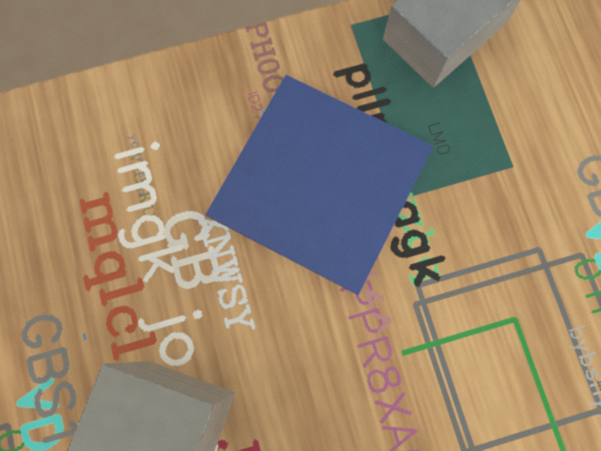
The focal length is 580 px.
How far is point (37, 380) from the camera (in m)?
0.25
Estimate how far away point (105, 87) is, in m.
0.28
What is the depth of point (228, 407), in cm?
24.3
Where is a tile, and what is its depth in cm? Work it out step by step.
Position in the image: (320, 183)
Opposite edges: (245, 144), (395, 220)
Span in pixels = sqrt((395 - 245)^2 + (220 - 144)^2) = 168 px
True span ≈ 7.8 cm
Distance = focal length * true span / span in pixels = 580 * 7.8 / 168 = 26.9 cm
